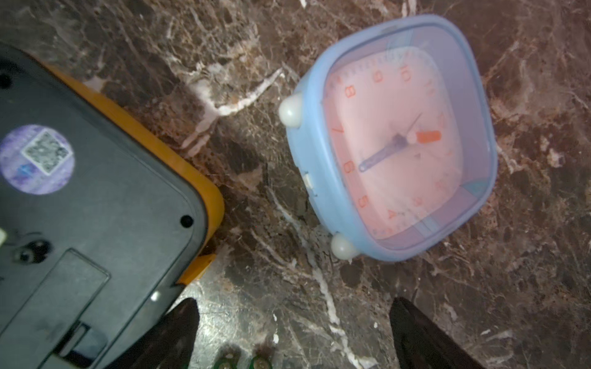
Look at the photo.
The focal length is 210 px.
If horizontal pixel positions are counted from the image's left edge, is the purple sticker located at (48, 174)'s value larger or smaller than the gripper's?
smaller
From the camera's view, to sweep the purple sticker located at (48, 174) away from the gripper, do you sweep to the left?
yes
